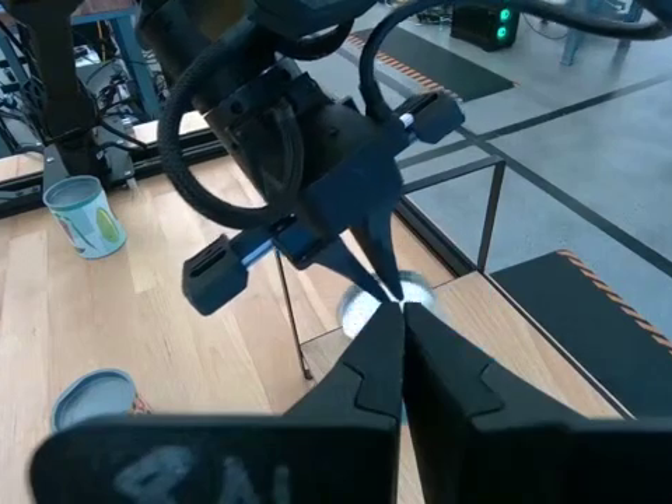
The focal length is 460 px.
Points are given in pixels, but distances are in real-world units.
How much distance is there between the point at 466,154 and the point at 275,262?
1.95m

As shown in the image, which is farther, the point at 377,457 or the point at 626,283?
the point at 626,283

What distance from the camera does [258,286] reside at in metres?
0.53

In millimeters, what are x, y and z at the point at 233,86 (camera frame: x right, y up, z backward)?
(-49, 80, -218)

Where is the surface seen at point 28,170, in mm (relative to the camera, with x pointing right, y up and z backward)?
(-499, 133, -748)

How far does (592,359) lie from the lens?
1350mm

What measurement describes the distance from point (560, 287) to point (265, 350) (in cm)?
140.1

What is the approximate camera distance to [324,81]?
3.05 m

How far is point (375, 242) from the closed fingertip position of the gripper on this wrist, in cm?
16.0

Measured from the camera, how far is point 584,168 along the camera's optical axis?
212.1cm

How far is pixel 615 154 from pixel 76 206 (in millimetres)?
2417

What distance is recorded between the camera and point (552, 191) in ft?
6.60

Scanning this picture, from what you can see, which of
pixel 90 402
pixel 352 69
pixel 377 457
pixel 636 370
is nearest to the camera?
pixel 377 457

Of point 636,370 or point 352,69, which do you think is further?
point 352,69

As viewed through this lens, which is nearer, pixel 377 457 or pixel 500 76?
pixel 377 457

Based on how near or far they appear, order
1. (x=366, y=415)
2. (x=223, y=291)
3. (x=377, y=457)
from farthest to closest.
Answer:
(x=223, y=291) > (x=366, y=415) > (x=377, y=457)

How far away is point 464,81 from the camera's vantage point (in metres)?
2.92

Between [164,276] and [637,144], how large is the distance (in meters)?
2.52

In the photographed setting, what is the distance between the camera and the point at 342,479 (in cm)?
3.4

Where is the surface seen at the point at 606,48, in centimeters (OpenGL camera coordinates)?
(197.5, 148.4, -317.4)

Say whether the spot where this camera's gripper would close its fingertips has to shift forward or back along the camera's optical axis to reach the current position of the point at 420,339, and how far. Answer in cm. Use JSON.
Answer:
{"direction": "back", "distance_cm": 2.5}

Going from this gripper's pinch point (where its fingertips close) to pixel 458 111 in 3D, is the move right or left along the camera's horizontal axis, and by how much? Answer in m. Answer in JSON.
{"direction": "right", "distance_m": 0.054}

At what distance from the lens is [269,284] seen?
0.53 meters

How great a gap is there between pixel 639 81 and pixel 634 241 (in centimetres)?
163.4

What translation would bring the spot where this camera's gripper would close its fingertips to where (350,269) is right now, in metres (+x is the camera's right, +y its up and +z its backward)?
(-0.006, 0.007, -0.159)

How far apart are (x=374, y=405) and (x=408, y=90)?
3053mm

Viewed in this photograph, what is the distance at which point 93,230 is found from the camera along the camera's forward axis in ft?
1.84
